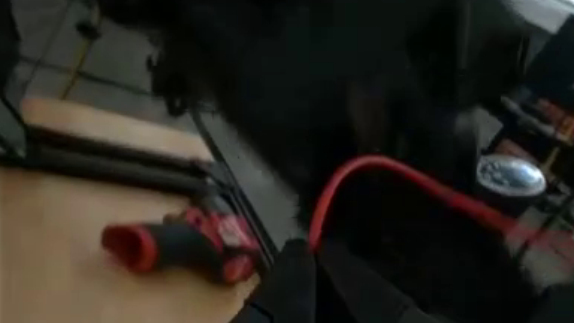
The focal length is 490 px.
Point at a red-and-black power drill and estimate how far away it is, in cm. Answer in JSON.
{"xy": [204, 238], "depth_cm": 54.9}
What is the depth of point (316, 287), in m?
0.09
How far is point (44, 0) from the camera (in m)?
2.43
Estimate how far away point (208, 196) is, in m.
0.64
